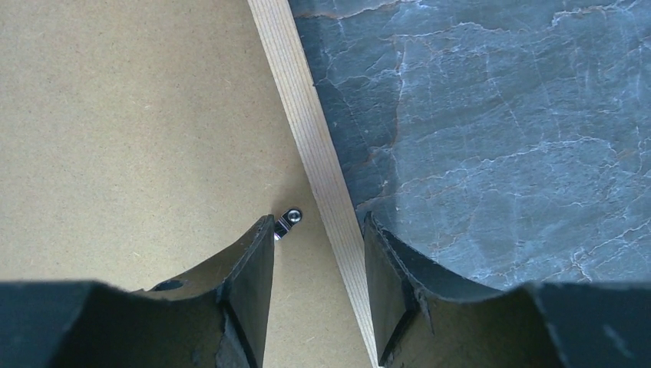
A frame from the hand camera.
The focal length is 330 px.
Give me the range from the camera to the surface at (192,225).
Answer: 0.157 meters
How far does the surface at (361,159) lie from the point of view of this shot?
Answer: 0.158 meters
Please determine how far apart the surface at (266,169) and the surface at (23,138) are.
Answer: 0.111 meters
How far into the scene is the surface at (391,109), counting from the camera?
Answer: 0.152 meters
In three-dimensional space, how far apart are the surface at (527,220) and the surface at (391,109)?
Answer: 0.088 meters
Tell me the distance from the camera to the surface at (23,138).
Answer: 0.149 meters
Measure how far the surface at (209,80) and the surface at (361,159) are from each other.
Answer: 0.076 meters
